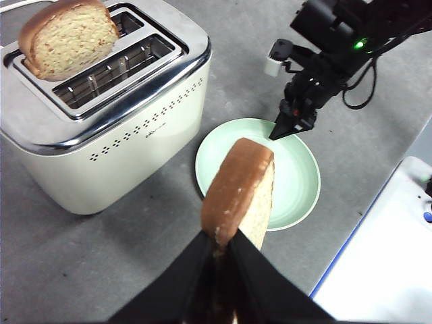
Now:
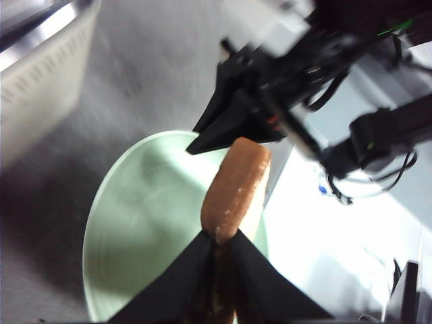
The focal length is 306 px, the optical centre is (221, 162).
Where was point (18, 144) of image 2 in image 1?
[160, 157]
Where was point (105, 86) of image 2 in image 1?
[219, 123]
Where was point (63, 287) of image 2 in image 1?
hidden
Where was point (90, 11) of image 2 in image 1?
[205, 65]
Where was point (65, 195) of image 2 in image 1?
[186, 196]
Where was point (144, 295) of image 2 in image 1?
on the gripper
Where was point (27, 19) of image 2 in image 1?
[169, 73]
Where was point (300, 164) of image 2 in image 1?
[402, 190]
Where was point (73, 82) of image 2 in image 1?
[196, 115]
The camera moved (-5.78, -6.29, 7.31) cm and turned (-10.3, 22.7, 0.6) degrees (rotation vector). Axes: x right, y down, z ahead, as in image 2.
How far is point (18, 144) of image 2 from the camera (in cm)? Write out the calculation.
In image 1: (160, 157)
Lens distortion: small
Without the rotation = (160, 157) rotated by (10.3, -22.7, -0.6) degrees = (11, 96)
Disparity in y = 96 - 144 = -48 px
Pixels from centre = 96 - 162 = -66 px
Depth = (focal length * move down - pixels from centre * move ahead) / disparity = (306 * (-6.29) - (-66) * 7.31) / (-48) = (-1924.74 - (-482.46)) / (-48) = -1442.28 / (-48) = 30.0 cm
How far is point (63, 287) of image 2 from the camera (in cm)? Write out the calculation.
In image 1: hidden, so can't triangulate
Depth ~ 30.8 cm
